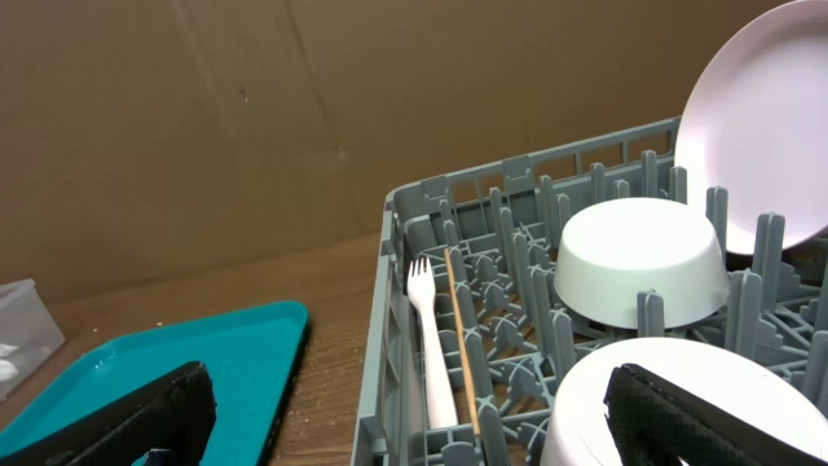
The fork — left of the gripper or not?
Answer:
no
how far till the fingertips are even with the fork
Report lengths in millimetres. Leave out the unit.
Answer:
190
